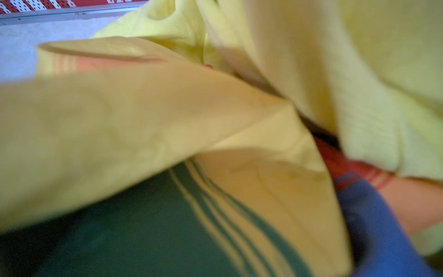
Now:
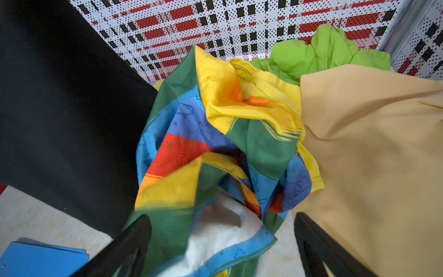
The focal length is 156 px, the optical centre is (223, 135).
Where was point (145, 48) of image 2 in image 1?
out of view
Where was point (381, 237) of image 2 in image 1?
out of view
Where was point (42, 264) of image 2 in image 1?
out of view
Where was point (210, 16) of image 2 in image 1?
out of view
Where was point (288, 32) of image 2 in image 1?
out of view
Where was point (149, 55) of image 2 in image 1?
out of view
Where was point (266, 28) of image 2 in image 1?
out of view
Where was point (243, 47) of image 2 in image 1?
out of view
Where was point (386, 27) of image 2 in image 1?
out of view
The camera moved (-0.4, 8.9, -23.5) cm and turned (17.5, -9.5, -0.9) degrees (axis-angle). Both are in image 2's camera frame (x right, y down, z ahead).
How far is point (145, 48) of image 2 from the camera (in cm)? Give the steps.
Match in image 1: out of view, so can't triangulate
Depth by eye ≈ 53.9 cm
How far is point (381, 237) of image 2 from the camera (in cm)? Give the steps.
Match in image 1: out of view, so can't triangulate
Depth by eye ≈ 18.7 cm
